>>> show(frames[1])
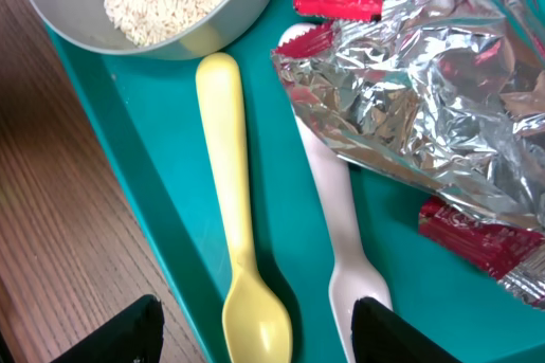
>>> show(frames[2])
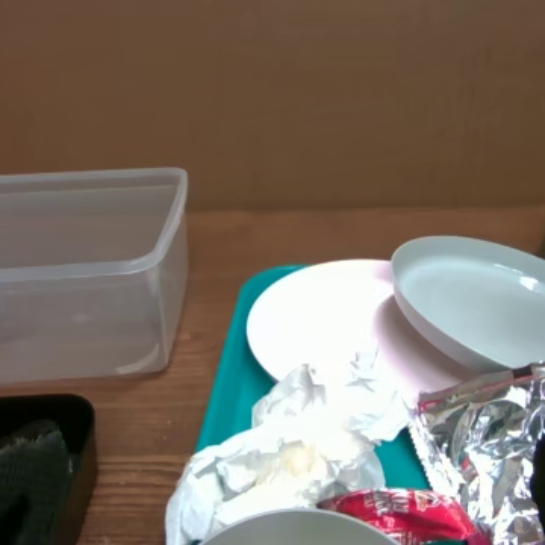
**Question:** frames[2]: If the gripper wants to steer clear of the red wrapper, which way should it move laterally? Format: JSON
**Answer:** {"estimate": "left"}

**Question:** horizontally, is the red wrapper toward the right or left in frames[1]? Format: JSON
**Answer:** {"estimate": "right"}

